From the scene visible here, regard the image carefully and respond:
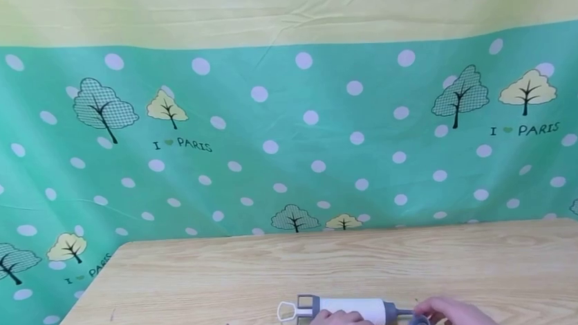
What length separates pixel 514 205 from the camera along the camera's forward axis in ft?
2.120

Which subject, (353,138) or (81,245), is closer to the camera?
(353,138)

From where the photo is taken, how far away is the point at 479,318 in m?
0.365

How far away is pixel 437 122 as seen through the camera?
56.6 centimetres

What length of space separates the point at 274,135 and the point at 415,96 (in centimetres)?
24.8

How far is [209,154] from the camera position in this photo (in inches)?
23.81

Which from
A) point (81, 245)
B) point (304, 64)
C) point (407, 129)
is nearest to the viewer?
point (304, 64)

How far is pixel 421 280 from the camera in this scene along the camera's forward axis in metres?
0.550

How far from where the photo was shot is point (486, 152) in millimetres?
586

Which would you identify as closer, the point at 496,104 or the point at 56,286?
the point at 496,104

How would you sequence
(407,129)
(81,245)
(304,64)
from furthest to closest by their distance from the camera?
(81,245) → (407,129) → (304,64)

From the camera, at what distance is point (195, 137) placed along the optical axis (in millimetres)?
593

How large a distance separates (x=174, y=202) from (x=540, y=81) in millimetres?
702

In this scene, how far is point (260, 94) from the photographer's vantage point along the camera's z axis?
0.522 meters

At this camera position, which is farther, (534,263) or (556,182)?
(556,182)

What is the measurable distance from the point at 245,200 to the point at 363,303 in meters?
0.312

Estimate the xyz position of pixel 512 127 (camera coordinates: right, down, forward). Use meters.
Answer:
(0.394, -0.067, 0.552)

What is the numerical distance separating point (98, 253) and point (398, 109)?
0.701 metres

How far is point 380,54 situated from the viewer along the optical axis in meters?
0.495

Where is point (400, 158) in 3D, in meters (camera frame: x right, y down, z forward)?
(0.212, -0.007, 0.603)

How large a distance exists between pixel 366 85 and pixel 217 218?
0.437 metres

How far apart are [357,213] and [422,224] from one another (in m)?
0.148

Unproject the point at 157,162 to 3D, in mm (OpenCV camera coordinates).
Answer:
(-245, 0, 613)
